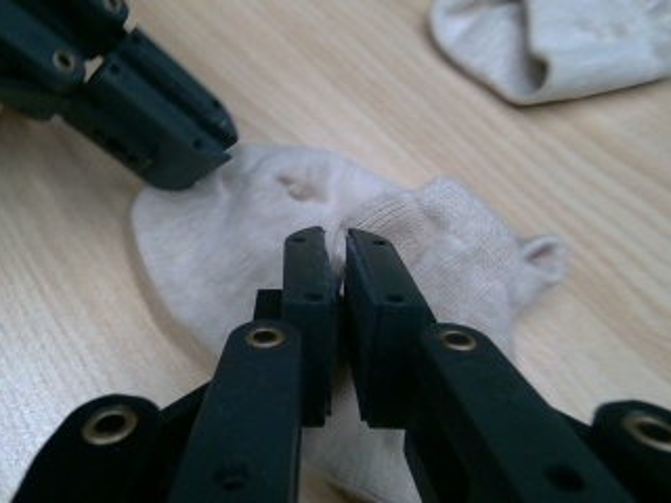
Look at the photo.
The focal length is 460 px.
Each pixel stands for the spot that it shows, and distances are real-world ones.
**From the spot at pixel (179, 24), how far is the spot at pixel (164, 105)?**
9.2 cm

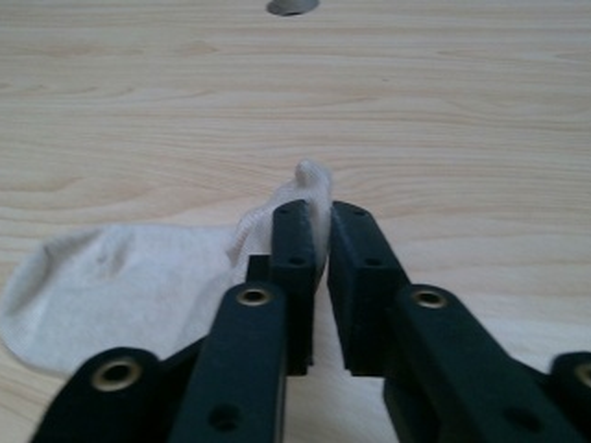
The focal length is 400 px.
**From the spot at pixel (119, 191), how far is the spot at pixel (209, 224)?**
6.4 cm

